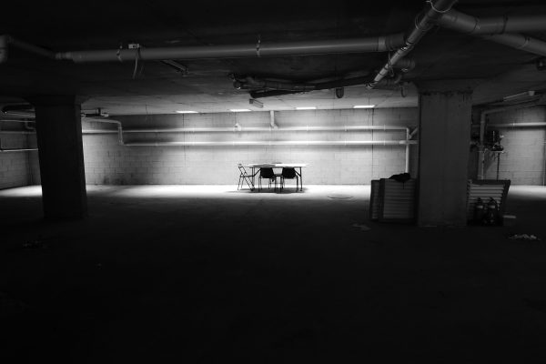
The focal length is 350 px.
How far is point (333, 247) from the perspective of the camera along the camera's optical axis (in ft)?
15.4

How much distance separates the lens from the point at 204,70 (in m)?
5.00

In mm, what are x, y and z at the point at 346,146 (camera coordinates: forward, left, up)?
(11188, -2353, 1155)

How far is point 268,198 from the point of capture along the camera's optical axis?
8.86m

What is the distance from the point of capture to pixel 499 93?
7.93 metres

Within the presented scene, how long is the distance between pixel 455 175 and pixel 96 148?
1160 centimetres

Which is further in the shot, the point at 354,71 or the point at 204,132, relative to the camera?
the point at 204,132

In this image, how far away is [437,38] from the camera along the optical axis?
3574 millimetres

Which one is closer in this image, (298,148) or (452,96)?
(452,96)

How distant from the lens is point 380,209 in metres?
6.12

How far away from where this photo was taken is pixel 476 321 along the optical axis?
2664 mm

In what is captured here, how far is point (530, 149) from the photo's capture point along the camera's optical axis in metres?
10.5

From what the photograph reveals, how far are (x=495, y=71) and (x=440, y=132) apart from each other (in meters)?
1.13

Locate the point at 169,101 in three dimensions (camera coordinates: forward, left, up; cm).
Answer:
(848, 252, 196)

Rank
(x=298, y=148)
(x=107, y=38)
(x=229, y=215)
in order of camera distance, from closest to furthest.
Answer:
(x=107, y=38), (x=229, y=215), (x=298, y=148)

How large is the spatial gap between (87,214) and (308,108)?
22.4 ft

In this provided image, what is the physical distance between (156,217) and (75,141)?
2.11 metres

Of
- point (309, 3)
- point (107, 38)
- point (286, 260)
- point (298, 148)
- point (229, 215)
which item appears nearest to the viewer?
point (309, 3)

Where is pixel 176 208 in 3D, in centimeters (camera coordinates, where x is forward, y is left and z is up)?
(765, 213, -59)

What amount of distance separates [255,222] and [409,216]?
8.85 feet

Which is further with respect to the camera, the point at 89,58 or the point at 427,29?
the point at 89,58

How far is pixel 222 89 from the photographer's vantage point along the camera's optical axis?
22.4 feet

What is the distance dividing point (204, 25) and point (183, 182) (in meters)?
9.45
